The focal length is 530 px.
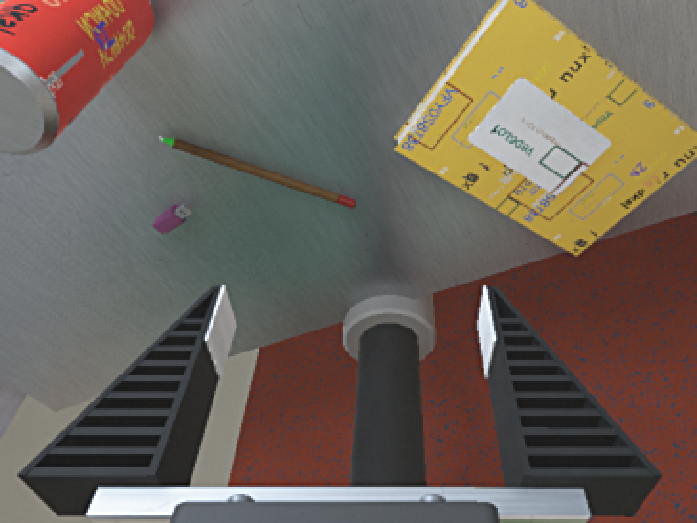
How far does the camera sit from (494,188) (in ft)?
1.258

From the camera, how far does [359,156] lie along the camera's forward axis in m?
0.392

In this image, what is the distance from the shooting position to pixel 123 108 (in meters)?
0.379

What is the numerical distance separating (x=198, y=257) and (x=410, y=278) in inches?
7.36

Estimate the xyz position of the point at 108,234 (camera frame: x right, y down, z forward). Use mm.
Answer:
(-199, -23, 460)

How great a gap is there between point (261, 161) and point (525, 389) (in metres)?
0.322

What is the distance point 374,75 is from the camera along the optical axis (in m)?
0.350

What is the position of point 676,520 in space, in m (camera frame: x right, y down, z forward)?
(0.354, 0.279, 0.549)

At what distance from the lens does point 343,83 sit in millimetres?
355

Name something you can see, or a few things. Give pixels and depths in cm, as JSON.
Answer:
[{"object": "can", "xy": [37, 56], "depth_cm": 23.2}, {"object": "pen", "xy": [259, 171], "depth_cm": 39.9}, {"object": "card", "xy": [539, 136], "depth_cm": 35.2}, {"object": "book", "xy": [573, 85], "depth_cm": 32.6}, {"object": "plug", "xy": [173, 217], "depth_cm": 42.8}]

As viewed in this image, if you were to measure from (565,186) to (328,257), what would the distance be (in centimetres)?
20.3

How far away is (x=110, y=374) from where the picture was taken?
0.598 m

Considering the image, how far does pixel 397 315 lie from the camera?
18.86 inches

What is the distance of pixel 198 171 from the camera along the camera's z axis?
0.411 m

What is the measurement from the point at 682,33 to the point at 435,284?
265 mm
